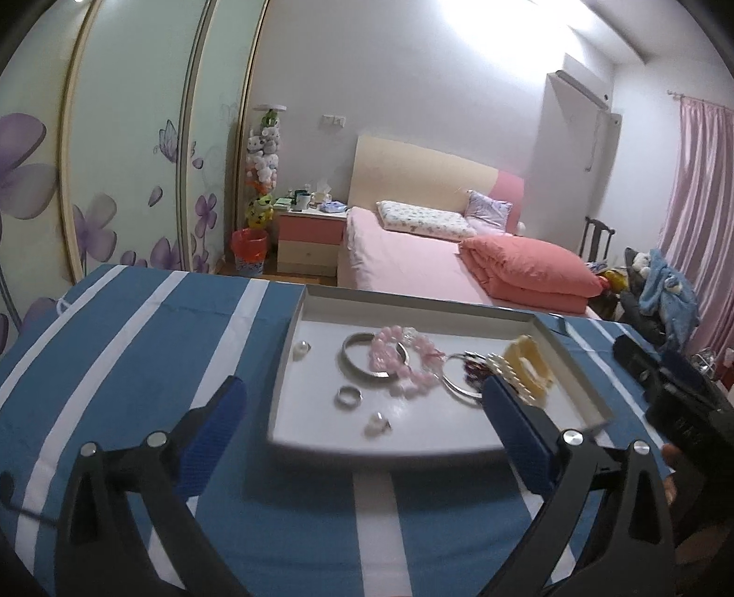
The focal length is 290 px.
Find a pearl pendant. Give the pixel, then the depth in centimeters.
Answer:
(378, 422), 21.6 centimeters

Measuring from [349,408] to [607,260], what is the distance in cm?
307.7

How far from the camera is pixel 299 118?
1762mm

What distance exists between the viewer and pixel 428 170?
1.995 meters

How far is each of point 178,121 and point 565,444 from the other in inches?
60.73

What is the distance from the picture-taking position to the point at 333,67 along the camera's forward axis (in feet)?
5.211

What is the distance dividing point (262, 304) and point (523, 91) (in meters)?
2.732

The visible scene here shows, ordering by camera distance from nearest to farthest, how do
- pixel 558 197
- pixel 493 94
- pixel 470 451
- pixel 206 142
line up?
pixel 470 451 < pixel 206 142 < pixel 493 94 < pixel 558 197

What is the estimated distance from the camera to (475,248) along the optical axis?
142.3 centimetres

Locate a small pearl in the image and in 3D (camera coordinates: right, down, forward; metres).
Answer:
[301, 348], at (-0.063, 0.049, 0.270)

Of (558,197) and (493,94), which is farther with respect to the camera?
(558,197)

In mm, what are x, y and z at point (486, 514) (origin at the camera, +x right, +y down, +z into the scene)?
(86, 155, 149)

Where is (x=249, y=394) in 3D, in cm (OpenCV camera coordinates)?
(-9.8, 8.0, 21.5)

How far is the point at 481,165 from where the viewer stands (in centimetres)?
200.9

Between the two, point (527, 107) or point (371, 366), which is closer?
point (371, 366)

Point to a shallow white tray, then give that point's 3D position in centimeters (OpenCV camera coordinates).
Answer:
(413, 306), at (5.6, 1.0, 34.4)

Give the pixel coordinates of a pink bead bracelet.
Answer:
(404, 364)

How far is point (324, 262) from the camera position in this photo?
1974 millimetres

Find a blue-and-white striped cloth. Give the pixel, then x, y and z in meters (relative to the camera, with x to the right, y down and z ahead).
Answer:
[147,350], at (-0.220, 0.052, 0.223)

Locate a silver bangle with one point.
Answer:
(355, 364)

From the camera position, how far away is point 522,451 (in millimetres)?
71

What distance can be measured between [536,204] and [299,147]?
7.022 feet

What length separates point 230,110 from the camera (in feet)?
4.731
